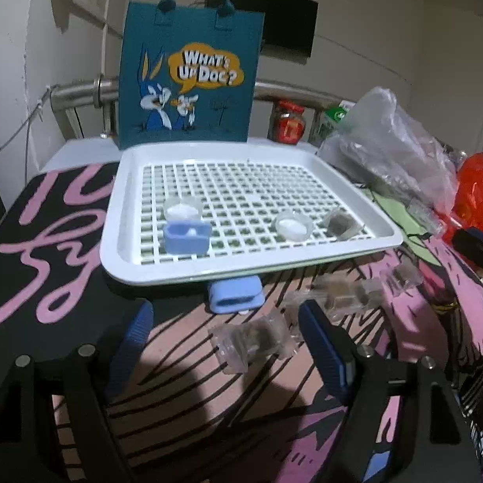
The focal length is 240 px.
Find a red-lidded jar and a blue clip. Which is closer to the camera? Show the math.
Red-lidded jar: pixel (286, 129), depth ~ 51.4 cm
Blue clip: pixel (229, 295), depth ~ 16.4 cm
Compare the depths: 16.4 < 51.4
Closer: blue clip
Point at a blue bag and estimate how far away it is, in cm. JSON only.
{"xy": [188, 68], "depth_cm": 36.3}
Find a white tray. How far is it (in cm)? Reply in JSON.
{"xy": [243, 184], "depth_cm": 31.8}
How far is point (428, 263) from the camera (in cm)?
25.6
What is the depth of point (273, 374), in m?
0.144
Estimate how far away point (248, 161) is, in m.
0.379
